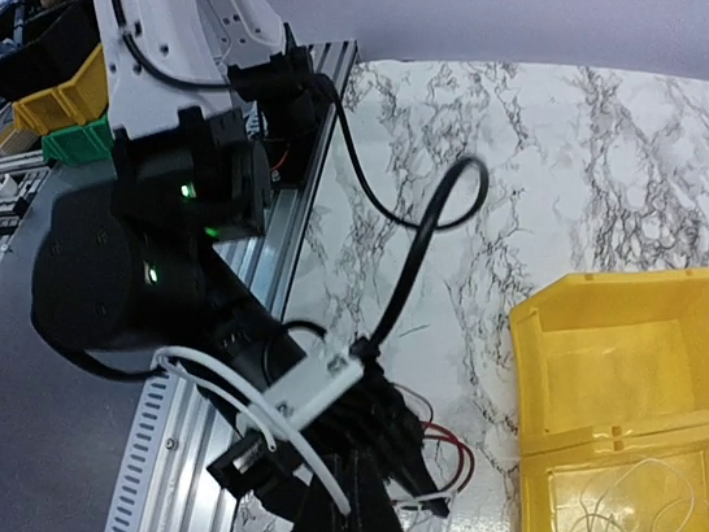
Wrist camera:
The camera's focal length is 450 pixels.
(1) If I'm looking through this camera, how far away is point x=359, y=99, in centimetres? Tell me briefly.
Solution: The camera is separated from point x=359, y=99 by 57.0 centimetres.
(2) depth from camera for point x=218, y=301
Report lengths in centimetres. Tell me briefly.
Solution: Point x=218, y=301 has a depth from the camera of 21.5 centimetres.
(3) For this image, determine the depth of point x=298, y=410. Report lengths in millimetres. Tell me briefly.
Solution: The z-distance from the camera to point x=298, y=410 is 142 millimetres.
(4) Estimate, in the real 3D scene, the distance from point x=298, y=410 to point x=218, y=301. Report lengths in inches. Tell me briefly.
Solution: The straight-line distance between point x=298, y=410 and point x=218, y=301 is 3.7 inches.
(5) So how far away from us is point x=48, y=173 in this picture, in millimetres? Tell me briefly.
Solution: In camera coordinates, point x=48, y=173 has a depth of 633 millimetres.
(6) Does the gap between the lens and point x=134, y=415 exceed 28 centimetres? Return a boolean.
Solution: true
